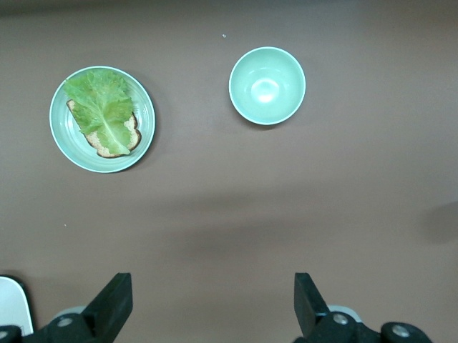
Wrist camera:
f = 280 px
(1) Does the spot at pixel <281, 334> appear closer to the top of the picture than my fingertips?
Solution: no
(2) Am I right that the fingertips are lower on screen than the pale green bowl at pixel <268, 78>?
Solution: yes
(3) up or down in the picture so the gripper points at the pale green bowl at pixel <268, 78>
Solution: up
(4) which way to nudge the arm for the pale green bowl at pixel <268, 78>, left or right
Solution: right
